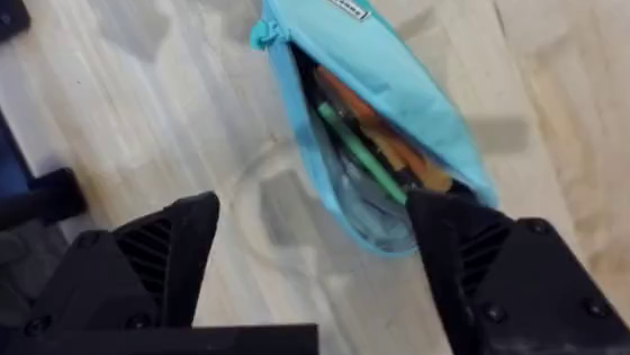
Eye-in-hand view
greater camera distance (point (x=241, y=256), the green pen near (x=353, y=151))	Point (x=241, y=256).
est. distance point (x=245, y=73) to point (x=241, y=256)	170 millimetres.
spatial distance the green pen near (x=353, y=151) to point (x=240, y=82)	122 millimetres.
depth to point (x=542, y=316)	109 millimetres.
far object point (x=245, y=73) vs point (x=298, y=36)	Point (x=245, y=73).
